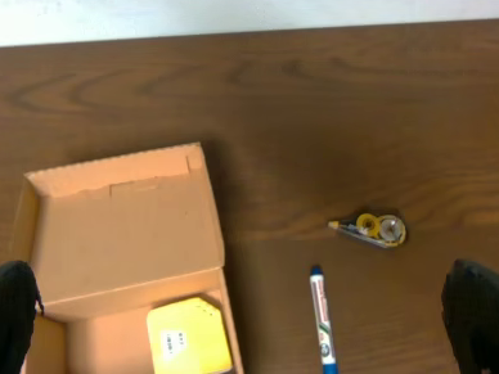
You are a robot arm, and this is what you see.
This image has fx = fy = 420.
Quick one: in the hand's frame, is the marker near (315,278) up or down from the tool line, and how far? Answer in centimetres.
down 27.7
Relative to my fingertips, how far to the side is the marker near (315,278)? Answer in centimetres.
right 9.0
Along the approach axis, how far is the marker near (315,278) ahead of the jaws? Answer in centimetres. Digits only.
30.5
